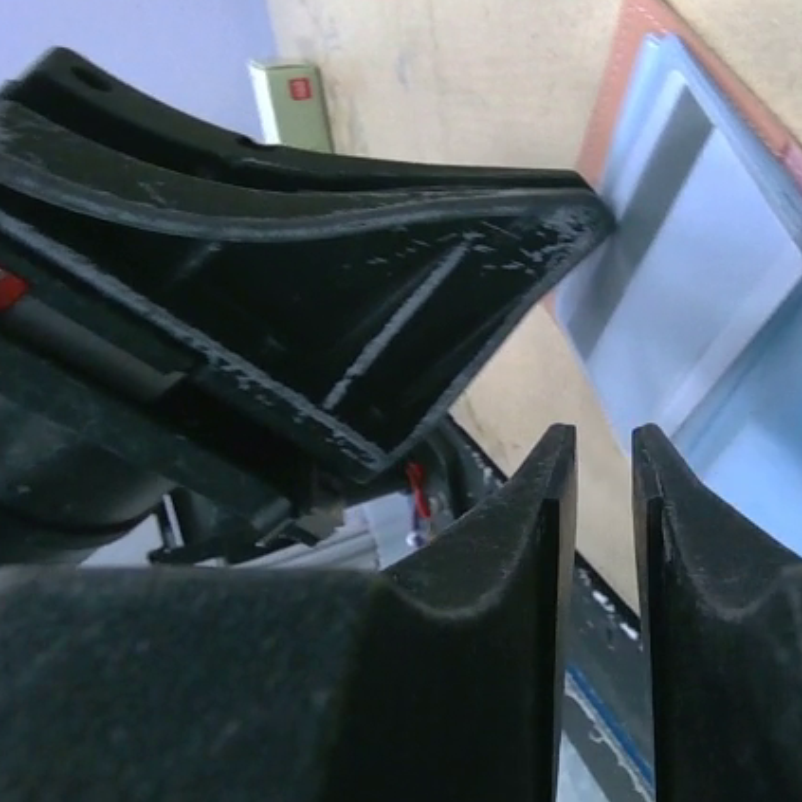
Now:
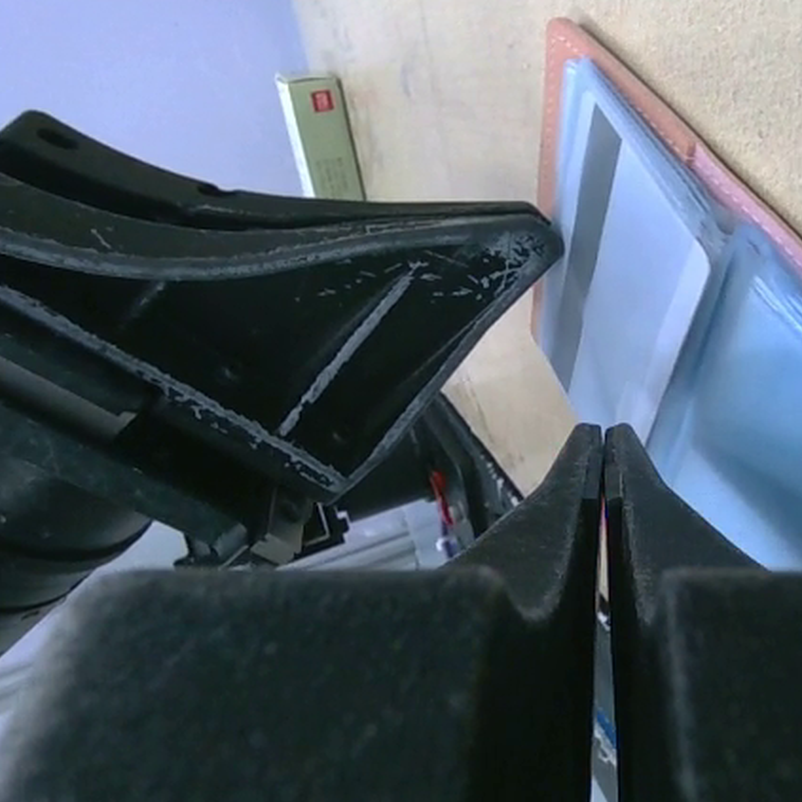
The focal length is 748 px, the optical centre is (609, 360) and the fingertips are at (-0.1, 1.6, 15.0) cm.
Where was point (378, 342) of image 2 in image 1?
[427, 314]
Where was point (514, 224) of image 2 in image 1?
[572, 198]
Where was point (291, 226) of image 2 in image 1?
[343, 188]
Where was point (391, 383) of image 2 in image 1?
[432, 359]
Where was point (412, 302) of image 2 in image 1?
[464, 274]
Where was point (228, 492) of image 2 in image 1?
[271, 464]
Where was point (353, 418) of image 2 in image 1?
[392, 393]
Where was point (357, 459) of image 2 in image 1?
[397, 436]
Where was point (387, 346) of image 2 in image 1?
[434, 318]
